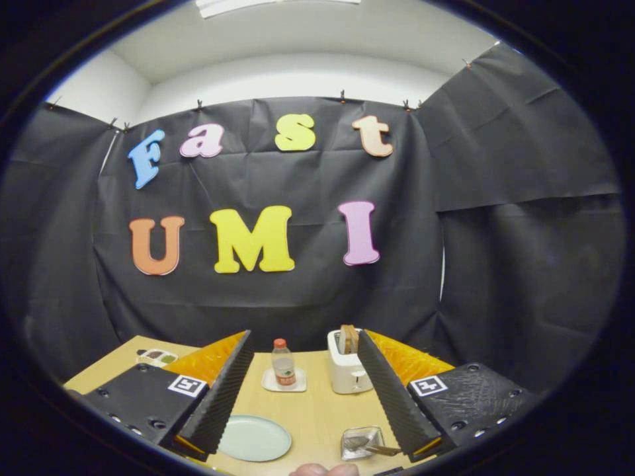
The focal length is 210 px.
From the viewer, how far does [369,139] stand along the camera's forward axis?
93.5 centimetres

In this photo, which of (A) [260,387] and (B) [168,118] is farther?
(B) [168,118]

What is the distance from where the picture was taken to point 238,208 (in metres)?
0.860

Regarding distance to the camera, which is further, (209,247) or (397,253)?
(397,253)

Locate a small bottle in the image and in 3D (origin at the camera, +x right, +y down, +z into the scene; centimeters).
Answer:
[282,362], at (-8.6, 36.9, 45.5)

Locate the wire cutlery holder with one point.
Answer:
(361, 441)

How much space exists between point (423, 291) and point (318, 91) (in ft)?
4.340

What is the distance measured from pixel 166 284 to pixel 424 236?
1234mm

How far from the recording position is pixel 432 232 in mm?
911

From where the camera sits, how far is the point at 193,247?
2.691 feet

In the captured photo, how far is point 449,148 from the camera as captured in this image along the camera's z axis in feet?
2.506

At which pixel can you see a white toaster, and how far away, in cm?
(347, 367), 42.6 cm

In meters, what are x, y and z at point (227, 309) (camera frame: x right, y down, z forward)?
(-0.386, 0.356, 0.817)

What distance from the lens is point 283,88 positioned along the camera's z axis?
2.915ft

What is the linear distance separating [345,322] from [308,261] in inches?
14.13

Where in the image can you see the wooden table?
(316,413)

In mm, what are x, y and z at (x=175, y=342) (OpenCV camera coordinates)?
(-696, 593, 747)

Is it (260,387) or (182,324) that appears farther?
(182,324)

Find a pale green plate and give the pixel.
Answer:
(253,437)

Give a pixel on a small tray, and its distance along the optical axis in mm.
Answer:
(157, 357), 510 mm

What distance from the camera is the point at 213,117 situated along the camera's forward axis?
0.843m

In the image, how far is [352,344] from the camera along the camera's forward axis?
50.7cm

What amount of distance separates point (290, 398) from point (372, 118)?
141.1 centimetres
